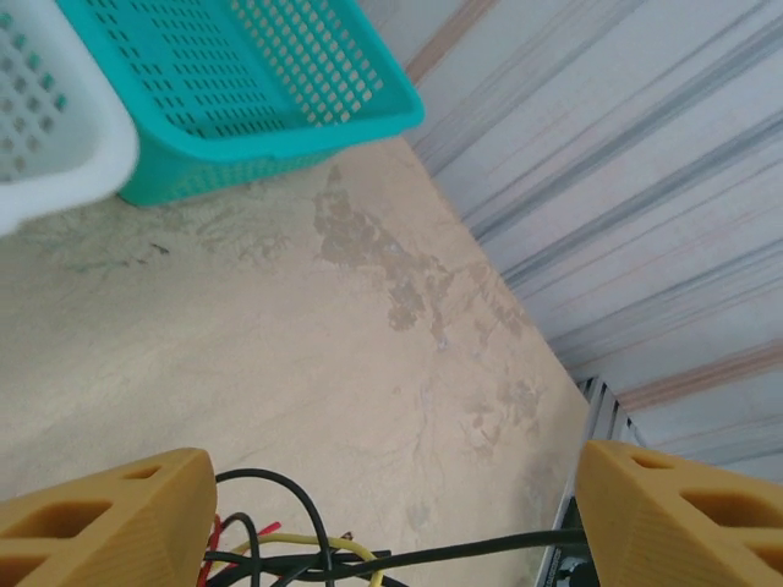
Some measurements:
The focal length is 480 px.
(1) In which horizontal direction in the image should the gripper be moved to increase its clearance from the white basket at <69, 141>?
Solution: Right.
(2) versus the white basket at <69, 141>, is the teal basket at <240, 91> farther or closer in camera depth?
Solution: Farther.
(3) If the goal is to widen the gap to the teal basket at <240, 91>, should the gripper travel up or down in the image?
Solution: Down.
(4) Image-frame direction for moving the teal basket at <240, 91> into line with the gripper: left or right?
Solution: Right.
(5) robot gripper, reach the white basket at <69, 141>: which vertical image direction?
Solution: Up.
